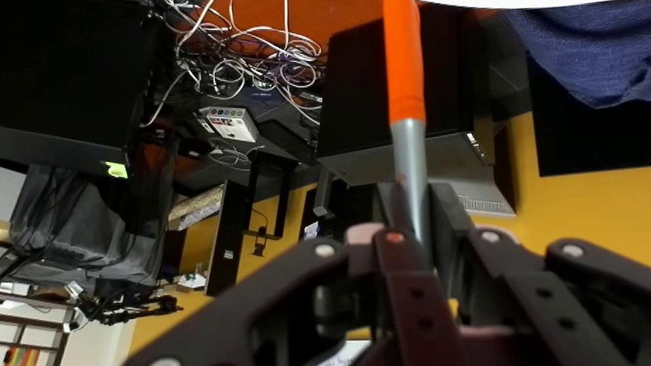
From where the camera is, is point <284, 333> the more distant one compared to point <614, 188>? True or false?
false

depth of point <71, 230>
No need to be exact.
Point <71, 230> lies at roughly 1.6m from the camera.

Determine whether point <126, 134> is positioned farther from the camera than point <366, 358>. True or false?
true

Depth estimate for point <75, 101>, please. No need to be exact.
In this image, the depth of point <75, 101> is roughly 1.4m.

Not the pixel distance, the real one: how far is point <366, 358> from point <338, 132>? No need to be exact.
Between point <366, 358> and point <338, 132>, the distance is 1.3m.

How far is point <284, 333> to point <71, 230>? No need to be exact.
Between point <284, 333> and point <71, 230>, the distance is 1.7m.

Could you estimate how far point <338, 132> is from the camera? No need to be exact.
The camera is separated from point <338, 132> by 1.4m.

